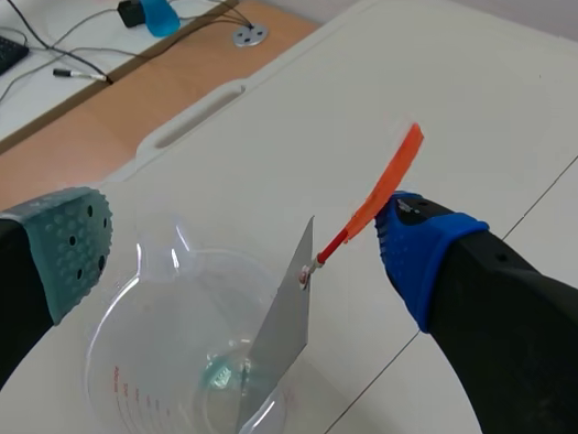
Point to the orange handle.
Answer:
(386, 187)

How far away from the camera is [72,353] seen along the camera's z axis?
11.43 inches

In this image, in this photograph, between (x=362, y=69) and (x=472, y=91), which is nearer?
(x=472, y=91)

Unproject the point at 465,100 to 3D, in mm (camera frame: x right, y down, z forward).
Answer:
(148, -97, 357)

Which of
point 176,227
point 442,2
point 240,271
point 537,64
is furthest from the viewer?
point 442,2

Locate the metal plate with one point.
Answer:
[284, 319]

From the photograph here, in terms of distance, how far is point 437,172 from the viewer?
12.69 inches

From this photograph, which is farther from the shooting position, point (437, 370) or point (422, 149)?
point (422, 149)

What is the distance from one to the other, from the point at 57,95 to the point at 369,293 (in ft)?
2.57

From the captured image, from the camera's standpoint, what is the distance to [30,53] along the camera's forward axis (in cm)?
92.2

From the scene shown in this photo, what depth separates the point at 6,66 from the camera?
893mm

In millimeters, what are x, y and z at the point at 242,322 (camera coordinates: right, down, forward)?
(-30, 68, 285)

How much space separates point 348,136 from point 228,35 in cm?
60.4

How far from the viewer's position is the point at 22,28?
995 millimetres

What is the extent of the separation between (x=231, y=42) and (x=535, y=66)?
2.012 ft

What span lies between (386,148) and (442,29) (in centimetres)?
16.3

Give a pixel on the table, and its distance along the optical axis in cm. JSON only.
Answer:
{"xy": [454, 78], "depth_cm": 37.3}

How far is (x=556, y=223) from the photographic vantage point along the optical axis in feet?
0.93

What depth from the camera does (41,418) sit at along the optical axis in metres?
0.27

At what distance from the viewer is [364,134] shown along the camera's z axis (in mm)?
355
